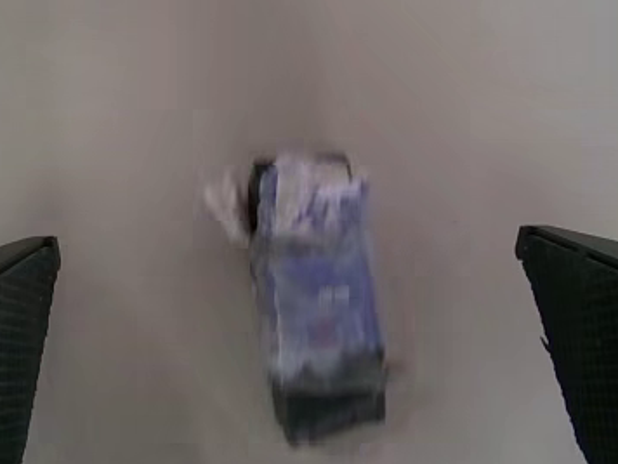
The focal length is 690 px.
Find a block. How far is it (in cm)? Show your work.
Pixel: (313, 296)
Edges: (274, 157), (361, 424)
Span in the image = √((361 − 274)² + (424 − 157)²) = 281 px
True span ≈ 4.5 cm
Depth = focal length × true span / span in the image = 690 × 4.5 / 281 = 11.0 cm
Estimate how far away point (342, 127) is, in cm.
12.7
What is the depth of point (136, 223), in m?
0.117
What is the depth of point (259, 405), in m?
0.110
